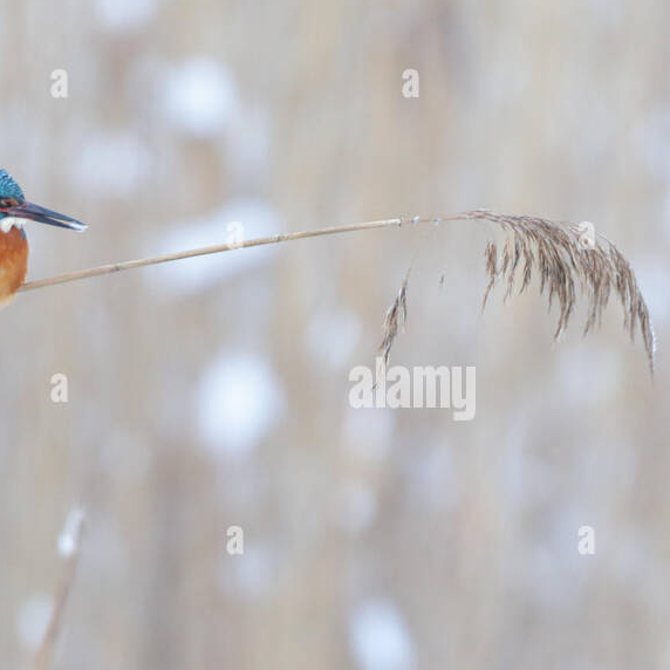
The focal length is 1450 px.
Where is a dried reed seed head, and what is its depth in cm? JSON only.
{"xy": [555, 274], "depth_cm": 76.8}
